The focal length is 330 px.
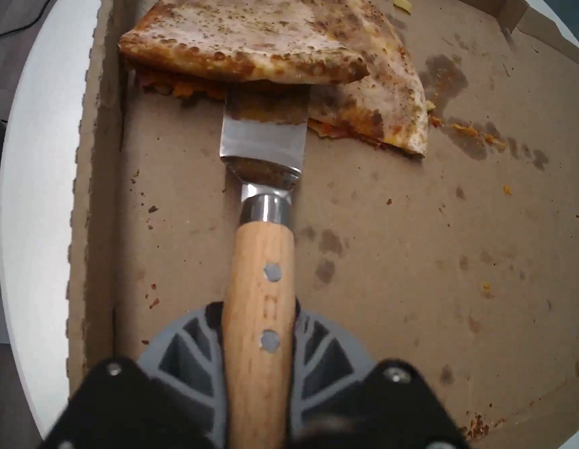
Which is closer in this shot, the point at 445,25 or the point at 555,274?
the point at 555,274

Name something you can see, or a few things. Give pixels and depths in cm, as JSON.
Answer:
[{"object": "spatula", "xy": [264, 132], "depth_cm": 15.9}]

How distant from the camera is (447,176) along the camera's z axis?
0.801 ft

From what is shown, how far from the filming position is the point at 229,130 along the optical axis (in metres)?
0.15

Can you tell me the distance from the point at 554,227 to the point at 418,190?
0.17 m

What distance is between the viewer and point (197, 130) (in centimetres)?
18.1

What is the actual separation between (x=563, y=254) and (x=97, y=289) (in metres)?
0.36

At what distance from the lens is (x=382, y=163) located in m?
0.22

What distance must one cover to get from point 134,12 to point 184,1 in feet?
0.12

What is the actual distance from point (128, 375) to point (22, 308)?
10.4cm

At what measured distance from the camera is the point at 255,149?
0.499 feet

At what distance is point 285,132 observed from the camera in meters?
0.16

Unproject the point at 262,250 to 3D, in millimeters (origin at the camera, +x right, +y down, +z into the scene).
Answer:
(-8, 8, 106)

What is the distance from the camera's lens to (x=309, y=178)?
0.20 m

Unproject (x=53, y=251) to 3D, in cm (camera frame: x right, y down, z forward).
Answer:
(-11.0, 1.3, 13.8)

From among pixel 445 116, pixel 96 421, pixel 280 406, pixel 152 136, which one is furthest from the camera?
pixel 445 116

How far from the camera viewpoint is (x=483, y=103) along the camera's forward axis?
0.29 meters

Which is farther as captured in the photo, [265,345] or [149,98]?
[149,98]
